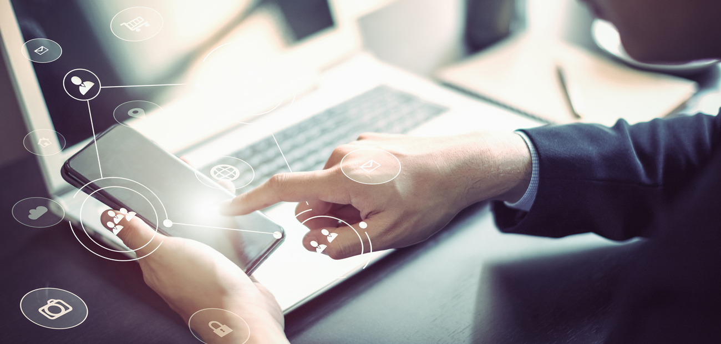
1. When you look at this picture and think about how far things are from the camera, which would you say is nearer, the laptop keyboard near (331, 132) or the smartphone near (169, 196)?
the smartphone
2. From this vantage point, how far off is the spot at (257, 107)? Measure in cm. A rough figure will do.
38 cm
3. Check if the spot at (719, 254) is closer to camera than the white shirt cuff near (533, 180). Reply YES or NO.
YES
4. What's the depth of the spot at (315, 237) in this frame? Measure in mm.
317 mm
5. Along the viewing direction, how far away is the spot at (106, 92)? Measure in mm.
334 mm
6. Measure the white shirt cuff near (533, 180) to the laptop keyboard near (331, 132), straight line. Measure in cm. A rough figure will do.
16 cm
